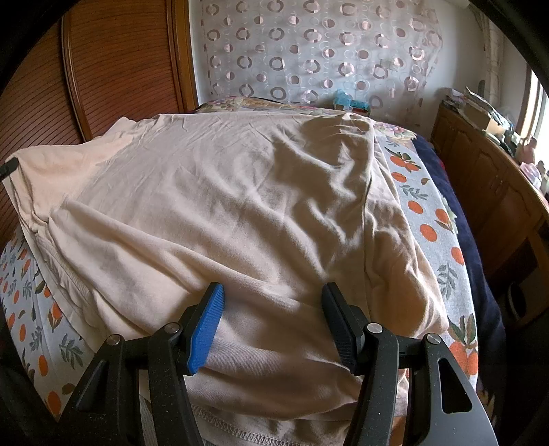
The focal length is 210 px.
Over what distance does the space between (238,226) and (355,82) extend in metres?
2.001

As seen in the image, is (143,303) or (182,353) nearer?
(182,353)

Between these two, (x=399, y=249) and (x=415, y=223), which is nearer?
(x=399, y=249)

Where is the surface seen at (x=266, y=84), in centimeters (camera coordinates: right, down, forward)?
(-7.2, -141.8, 165.6)

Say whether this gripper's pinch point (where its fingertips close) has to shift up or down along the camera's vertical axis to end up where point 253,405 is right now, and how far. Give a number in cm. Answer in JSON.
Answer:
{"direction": "down", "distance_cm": 4.9}

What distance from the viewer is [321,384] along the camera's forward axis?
0.085 meters

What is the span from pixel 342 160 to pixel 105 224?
0.237 meters

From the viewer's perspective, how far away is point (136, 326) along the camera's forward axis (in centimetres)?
9.8

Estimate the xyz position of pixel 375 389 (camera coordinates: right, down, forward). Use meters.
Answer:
(0.030, 0.046, 0.044)

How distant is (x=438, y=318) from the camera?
86 millimetres

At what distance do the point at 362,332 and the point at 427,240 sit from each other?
14.1 cm

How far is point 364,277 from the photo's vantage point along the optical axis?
4.79 inches

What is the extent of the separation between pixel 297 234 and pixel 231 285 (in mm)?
58

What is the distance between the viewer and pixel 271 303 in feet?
0.371

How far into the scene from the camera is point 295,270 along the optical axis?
134 millimetres

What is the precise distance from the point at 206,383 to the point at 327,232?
0.123 meters

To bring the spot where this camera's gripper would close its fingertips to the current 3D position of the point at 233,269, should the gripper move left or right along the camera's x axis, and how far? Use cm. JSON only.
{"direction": "left", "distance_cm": 2.8}

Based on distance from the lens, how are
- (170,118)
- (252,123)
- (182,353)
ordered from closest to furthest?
(182,353)
(252,123)
(170,118)

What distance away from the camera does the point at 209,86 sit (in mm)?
1756

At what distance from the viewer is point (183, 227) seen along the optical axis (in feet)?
0.529

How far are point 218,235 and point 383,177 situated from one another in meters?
0.173

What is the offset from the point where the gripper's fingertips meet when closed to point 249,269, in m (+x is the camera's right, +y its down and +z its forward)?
(-0.017, -0.013, 0.005)

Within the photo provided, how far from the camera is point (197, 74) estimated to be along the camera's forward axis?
5.453ft

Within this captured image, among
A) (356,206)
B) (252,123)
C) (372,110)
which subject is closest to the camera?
(356,206)

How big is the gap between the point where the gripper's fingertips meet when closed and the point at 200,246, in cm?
6.4

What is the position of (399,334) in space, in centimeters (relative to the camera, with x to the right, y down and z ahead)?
(6.7, 5.4, 8.9)

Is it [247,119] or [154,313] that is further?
[247,119]
